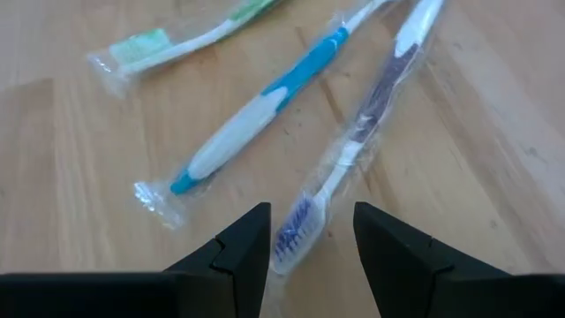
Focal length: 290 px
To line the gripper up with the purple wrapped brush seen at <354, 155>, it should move 21mm right and 14mm up.
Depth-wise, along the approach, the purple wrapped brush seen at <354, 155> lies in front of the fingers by 26mm.
